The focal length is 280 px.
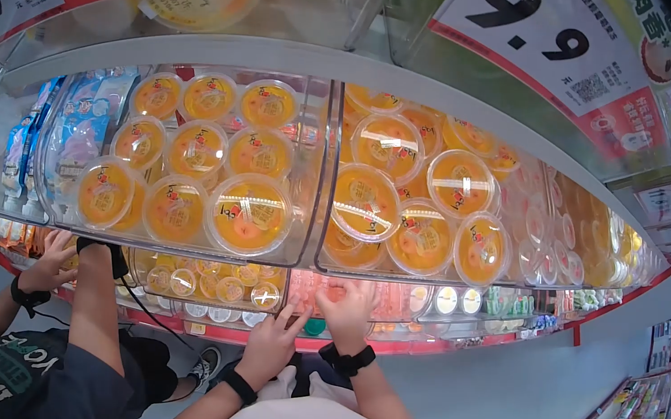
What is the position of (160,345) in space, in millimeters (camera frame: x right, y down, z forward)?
(-572, 442, 690)

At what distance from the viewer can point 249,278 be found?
1.379 ft

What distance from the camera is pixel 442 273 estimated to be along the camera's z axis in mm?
239

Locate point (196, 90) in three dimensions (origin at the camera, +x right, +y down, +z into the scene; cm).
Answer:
(-16.2, -14.7, 27.8)

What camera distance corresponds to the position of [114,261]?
0.997 feet

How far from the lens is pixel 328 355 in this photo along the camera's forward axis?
402 mm

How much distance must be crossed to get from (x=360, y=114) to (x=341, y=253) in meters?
0.136

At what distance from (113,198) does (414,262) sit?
286mm

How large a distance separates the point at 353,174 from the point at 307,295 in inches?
10.55

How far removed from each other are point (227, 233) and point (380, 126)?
0.563 feet

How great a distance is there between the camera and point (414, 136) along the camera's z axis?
26.2 cm

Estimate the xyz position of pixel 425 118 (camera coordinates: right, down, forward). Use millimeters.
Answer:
(106, -107, 297)

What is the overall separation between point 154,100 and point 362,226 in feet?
0.929

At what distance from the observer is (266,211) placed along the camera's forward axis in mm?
229

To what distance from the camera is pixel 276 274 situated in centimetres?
45.3

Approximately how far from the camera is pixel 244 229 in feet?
0.716

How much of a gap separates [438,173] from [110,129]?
0.397 m

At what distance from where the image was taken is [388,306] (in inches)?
18.95
